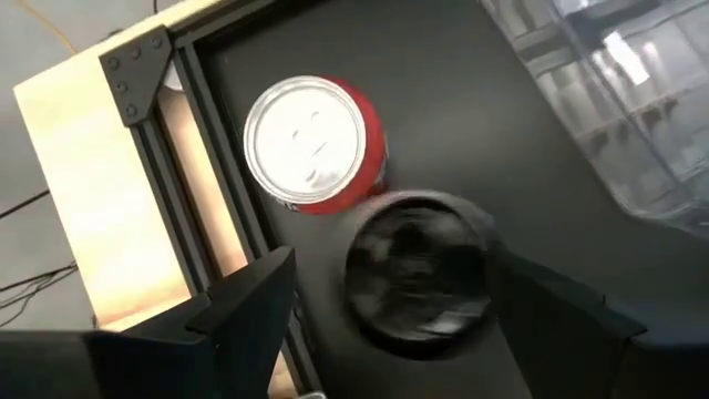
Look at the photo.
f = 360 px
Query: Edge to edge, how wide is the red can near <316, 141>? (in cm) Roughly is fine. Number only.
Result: 6
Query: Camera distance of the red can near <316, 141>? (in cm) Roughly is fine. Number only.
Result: 15
